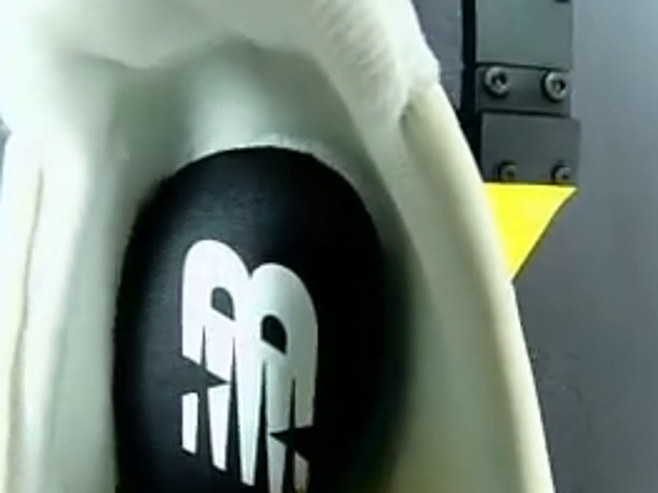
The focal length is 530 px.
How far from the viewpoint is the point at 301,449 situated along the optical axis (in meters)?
0.10

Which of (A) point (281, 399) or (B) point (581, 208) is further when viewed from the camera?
(B) point (581, 208)

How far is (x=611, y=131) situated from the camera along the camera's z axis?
152 millimetres

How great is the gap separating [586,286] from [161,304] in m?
0.12

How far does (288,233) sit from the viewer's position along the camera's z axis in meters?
0.10

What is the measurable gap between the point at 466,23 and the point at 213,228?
0.210 ft

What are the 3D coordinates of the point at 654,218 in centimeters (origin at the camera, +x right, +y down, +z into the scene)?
(10.2, -1.1, 14.4)

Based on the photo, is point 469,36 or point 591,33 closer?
point 469,36

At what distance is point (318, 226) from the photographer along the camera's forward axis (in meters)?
0.10

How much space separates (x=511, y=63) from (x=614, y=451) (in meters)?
0.11

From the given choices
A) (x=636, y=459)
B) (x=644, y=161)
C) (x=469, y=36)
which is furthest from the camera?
(x=644, y=161)

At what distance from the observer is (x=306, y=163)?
0.348 feet

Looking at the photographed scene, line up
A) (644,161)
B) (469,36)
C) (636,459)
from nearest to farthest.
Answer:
1. (469,36)
2. (636,459)
3. (644,161)

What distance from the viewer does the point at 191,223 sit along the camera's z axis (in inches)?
4.16

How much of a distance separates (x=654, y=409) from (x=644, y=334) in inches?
0.89

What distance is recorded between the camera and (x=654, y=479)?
0.12 metres

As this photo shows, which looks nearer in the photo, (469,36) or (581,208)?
(469,36)

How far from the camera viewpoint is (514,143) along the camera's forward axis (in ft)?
0.30

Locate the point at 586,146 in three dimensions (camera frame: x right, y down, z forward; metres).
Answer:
(0.081, -0.033, 0.151)

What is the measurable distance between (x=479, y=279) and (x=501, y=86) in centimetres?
4.0

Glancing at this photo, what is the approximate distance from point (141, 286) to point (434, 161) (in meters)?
0.07

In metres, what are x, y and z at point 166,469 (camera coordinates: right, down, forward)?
(-0.034, 0.046, 0.100)

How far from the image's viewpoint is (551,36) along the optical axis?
8.8 centimetres
